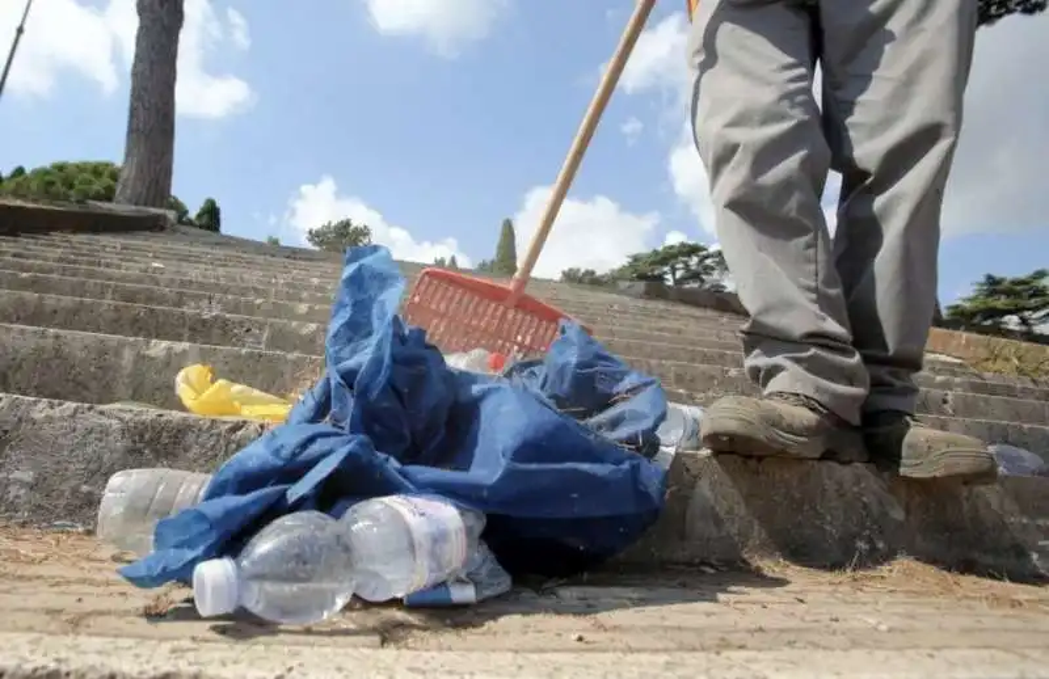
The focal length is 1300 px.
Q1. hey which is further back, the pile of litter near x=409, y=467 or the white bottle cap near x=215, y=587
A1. pile of litter

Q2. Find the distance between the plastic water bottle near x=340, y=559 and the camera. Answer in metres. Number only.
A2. 0.778

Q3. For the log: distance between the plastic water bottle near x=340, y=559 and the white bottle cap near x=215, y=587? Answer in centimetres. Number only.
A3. 8.6

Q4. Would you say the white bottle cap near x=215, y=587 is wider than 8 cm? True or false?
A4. false

